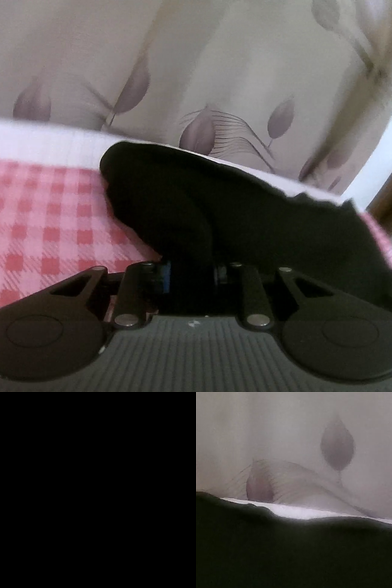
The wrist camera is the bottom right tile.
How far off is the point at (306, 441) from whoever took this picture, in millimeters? Around 447 millimeters.
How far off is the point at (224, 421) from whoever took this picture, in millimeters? Around 489 millimeters.
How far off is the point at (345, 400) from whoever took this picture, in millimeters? Around 411 millimeters.
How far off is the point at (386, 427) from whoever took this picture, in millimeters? Around 396 millimeters.
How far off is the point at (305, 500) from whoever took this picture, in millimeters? Around 468 millimeters.
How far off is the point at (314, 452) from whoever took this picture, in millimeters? Around 446 millimeters.
